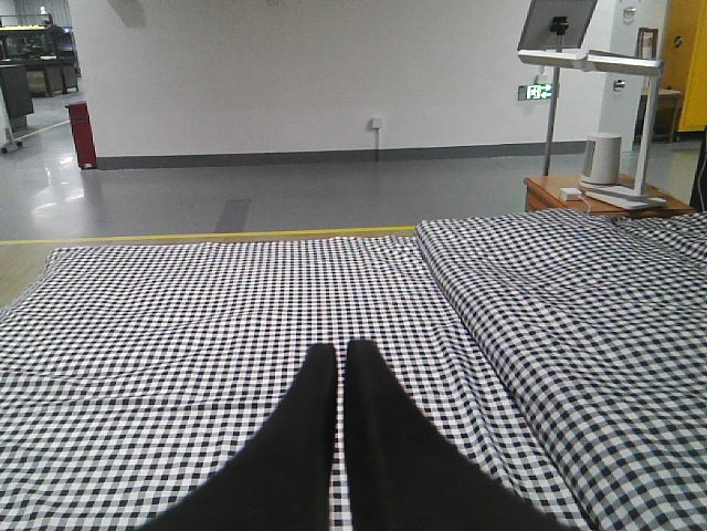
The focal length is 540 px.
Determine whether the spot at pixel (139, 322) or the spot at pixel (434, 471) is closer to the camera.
The spot at pixel (434, 471) sits closer.

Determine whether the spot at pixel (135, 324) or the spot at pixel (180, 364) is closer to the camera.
The spot at pixel (180, 364) sits closer.

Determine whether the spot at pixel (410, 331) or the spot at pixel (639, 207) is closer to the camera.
The spot at pixel (410, 331) sits closer.

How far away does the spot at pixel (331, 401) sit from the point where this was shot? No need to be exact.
Roughly 0.10 m from the viewpoint.

